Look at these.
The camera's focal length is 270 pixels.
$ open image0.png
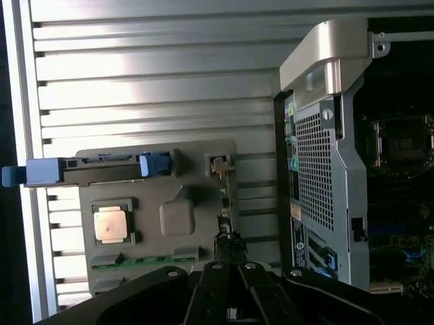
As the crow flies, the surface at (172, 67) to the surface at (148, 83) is 0.040 m.
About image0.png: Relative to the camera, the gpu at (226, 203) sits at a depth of 0.303 m.
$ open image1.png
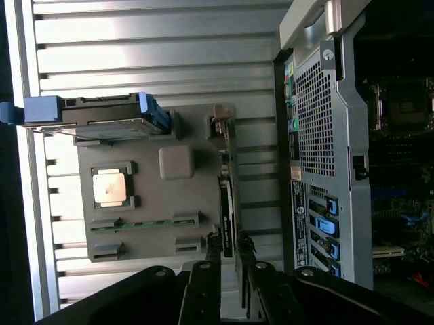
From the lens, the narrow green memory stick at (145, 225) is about 0.350 m away.
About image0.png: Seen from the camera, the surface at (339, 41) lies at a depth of 0.207 m.
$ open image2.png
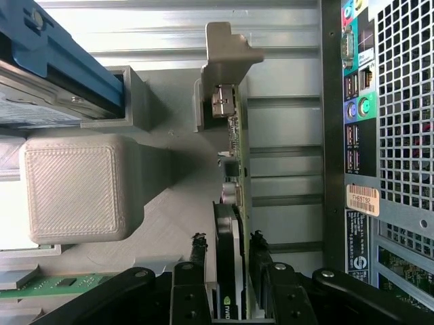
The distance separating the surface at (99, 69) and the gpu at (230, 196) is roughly 0.093 m.
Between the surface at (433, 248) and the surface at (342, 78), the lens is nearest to the surface at (433, 248).
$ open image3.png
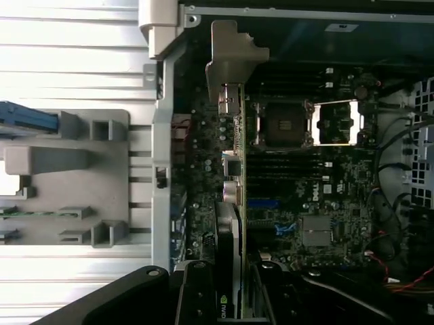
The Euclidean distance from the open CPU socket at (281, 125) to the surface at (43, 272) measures 0.431 m.
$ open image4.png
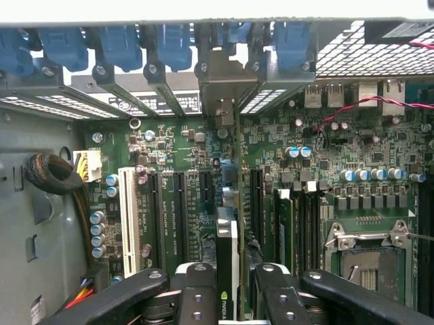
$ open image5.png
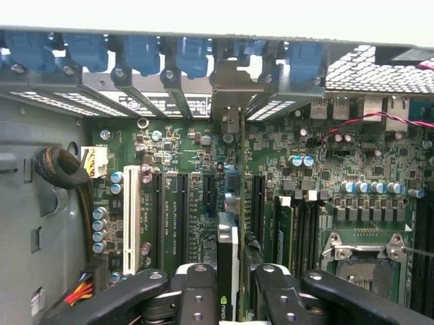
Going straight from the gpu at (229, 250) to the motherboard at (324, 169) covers 0.125 m.
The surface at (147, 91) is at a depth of 0.125 m.
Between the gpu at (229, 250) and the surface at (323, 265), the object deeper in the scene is the surface at (323, 265).
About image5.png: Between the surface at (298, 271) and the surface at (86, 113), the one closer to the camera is the surface at (86, 113).
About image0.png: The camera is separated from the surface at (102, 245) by 0.358 m.
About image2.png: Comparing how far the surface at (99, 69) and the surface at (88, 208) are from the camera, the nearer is the surface at (88, 208).
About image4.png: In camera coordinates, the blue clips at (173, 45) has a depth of 0.093 m.
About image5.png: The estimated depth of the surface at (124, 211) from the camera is 0.209 m.
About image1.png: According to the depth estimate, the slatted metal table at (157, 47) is 0.370 m from the camera.
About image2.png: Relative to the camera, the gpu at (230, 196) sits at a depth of 0.143 m.
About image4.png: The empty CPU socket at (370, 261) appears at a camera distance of 0.225 m.
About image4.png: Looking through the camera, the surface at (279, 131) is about 0.218 m away.
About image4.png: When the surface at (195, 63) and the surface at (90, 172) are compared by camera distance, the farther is the surface at (90, 172).
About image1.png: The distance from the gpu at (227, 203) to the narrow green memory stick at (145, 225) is 0.122 m.
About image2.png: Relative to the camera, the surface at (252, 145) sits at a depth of 0.216 m.
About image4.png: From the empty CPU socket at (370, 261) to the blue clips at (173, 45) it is 0.232 m.
